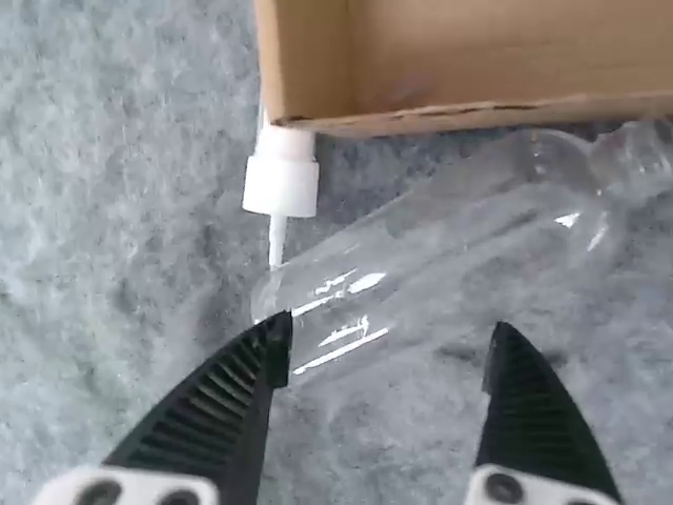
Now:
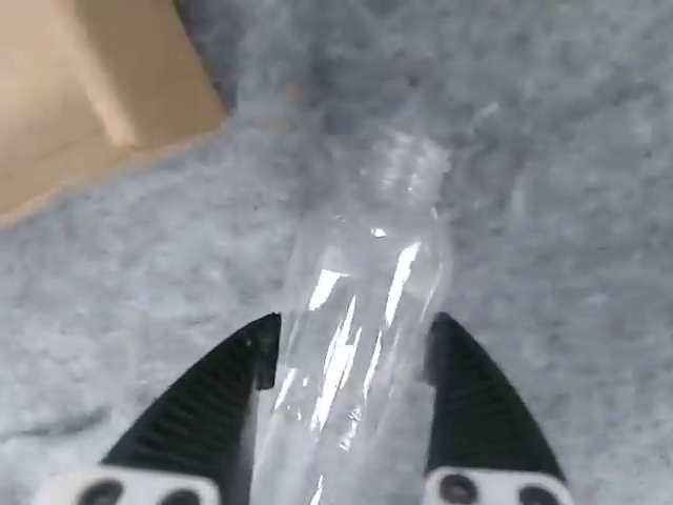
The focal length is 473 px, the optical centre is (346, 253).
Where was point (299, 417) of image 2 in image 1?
out of view
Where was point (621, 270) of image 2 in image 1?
out of view
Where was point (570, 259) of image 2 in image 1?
out of view
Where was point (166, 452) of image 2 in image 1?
on the gripper
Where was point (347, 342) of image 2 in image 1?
out of view
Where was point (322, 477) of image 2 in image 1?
out of view
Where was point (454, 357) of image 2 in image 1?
on the gripper
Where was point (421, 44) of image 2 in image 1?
out of view
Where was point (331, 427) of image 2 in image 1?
out of view
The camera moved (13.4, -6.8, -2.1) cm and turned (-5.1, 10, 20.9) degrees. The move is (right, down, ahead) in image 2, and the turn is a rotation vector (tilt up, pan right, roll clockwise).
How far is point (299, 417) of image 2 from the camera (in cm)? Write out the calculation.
Match in image 1: out of view, so can't triangulate
Depth ≈ 15.7 cm
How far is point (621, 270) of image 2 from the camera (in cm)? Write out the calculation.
Match in image 1: out of view, so can't triangulate
Depth ≈ 14.6 cm
